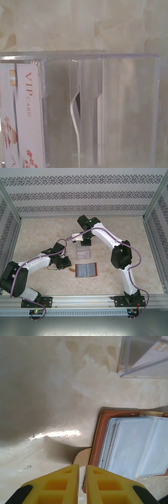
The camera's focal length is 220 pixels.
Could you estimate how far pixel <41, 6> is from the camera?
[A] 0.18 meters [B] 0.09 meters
[A] 0.18 meters
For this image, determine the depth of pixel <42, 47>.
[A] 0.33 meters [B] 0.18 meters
[B] 0.18 meters
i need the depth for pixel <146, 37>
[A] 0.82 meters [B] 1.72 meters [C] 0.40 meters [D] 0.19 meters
[D] 0.19 meters
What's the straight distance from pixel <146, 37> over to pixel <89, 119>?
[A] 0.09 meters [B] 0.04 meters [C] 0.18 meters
[A] 0.09 meters
